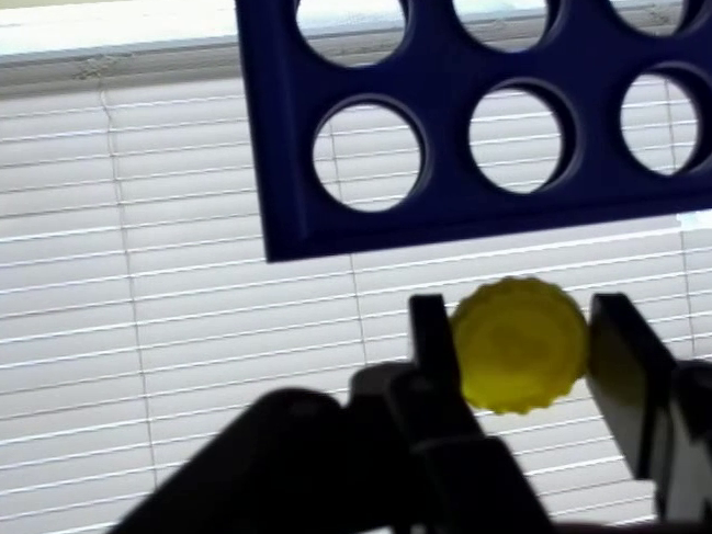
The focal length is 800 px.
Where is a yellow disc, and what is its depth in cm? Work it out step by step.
Position in the image: (517, 322)
Edges: (510, 279), (533, 408)
Apparent size = sqrt((533 - 510)**2 + (408 - 279)**2) = 131 px
Actual size ~ 2.8 cm
Distance from the camera = focal length * actual size / apparent size = 800 * 2.8 / 131 = 17.1 cm
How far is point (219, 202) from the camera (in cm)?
69.6
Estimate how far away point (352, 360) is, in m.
0.716
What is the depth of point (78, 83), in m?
0.674
